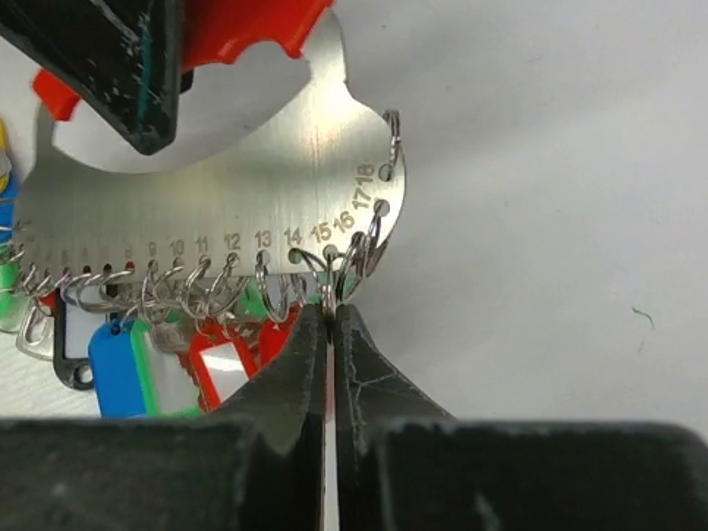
what is distance of the surface at (544, 295) to the camera
A) 121 mm B) 225 mm

B)

Hey, which is nearer the camera, the surface at (285, 382) or the surface at (181, 352)?
A) the surface at (285, 382) B) the surface at (181, 352)

A)

How far from the camera would you say the surface at (679, 116) is?
A) 255 mm B) 424 mm C) 153 mm D) 92 mm

A)

